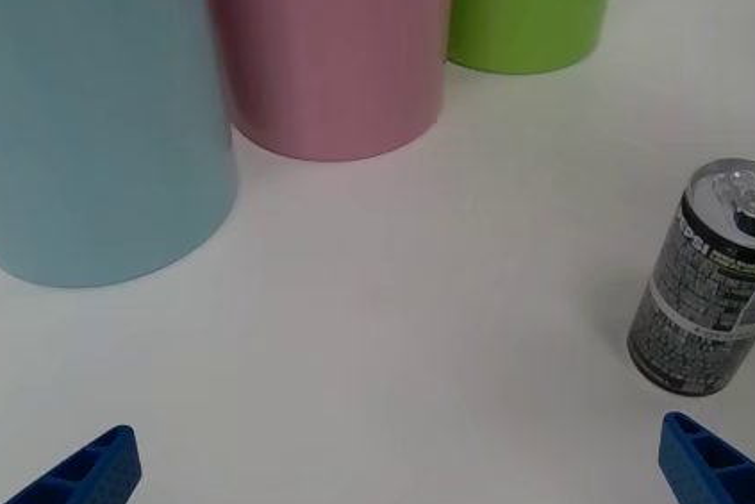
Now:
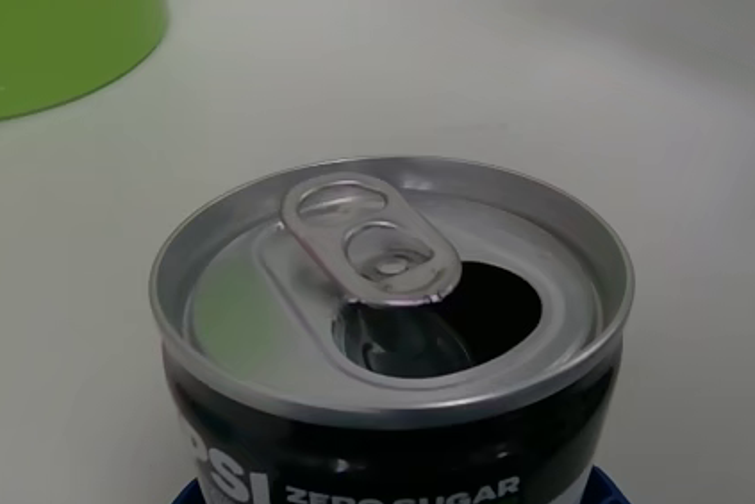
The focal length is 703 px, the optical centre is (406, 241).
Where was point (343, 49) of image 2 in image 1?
[697, 68]
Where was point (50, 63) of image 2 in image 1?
[550, 51]
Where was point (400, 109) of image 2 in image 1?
[725, 106]
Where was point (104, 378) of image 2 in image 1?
[571, 187]
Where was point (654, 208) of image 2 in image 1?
out of view
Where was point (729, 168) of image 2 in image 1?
out of view
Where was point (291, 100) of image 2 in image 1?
[664, 91]
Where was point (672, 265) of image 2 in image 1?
out of view
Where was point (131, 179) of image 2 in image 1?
[580, 113]
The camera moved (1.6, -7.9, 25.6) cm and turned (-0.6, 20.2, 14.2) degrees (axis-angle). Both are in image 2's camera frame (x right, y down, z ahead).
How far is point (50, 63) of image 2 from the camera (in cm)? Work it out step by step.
Same point in image 1: (550, 51)
Lens distortion: small
With the camera's turn undone = (550, 51) rotated by (0.6, -20.2, -14.2) degrees = (249, 44)
Disparity in x = 249 - 50 = 199 px
Pixels from centre = 249 - 406 = -157 px
Depth = (focal length * move right - pixels from centre * move ahead) / disparity = (703 * 1.6 - (-157) * 25.6) / 199 = (1124.8 - (-4019.2)) / 199 = 5144 / 199 = 25.8 cm
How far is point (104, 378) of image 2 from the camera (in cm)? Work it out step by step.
Same point in image 1: (571, 187)
Lens distortion: small
With the camera's turn undone = (571, 187) rotated by (0.6, -20.2, -14.2) degrees = (303, 173)
Disparity in y = 173 - 378 = -205 px
Pixels from centre = 173 - 241 = -68 px
Depth = (focal length * move down - pixels from centre * move ahead) / disparity = (703 * (-7.9) - (-68) * 25.6) / (-205) = (-5553.7 - (-1740.8)) / (-205) = -3812.9 / (-205) = 18.6 cm
